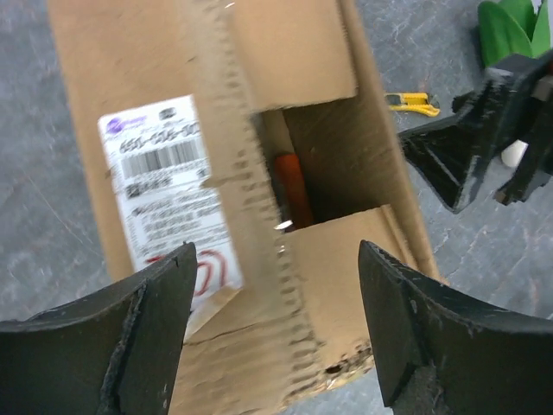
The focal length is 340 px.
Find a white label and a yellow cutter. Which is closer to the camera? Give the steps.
White label: pixel (154, 149), depth: about 18.1 cm
Yellow cutter: pixel (421, 103), depth: about 45.6 cm
Comparison: 18.1 < 45.6
Answer: white label
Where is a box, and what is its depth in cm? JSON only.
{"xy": [281, 339], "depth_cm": 18.7}
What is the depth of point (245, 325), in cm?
18.3
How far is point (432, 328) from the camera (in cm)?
7.7
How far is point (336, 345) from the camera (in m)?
0.195
